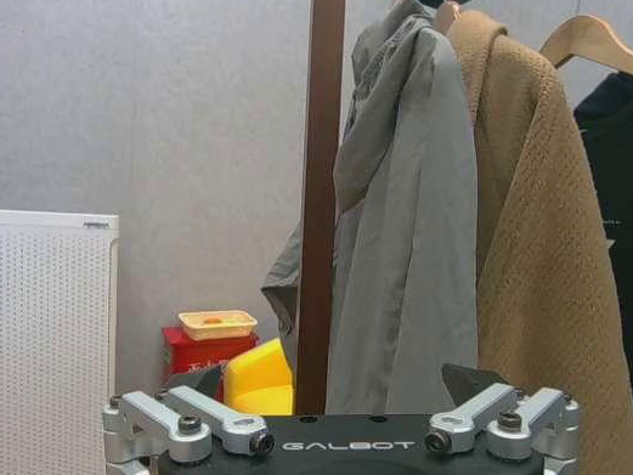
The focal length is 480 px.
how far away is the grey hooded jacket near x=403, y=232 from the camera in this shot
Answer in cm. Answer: 38cm
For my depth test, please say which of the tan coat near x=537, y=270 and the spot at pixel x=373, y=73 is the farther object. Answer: the spot at pixel x=373, y=73
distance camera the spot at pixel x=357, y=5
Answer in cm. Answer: 227cm
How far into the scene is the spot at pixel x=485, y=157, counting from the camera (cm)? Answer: 41cm
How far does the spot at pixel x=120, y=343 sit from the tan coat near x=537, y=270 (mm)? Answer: 1833mm
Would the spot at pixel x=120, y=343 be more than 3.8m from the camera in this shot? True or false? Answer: false
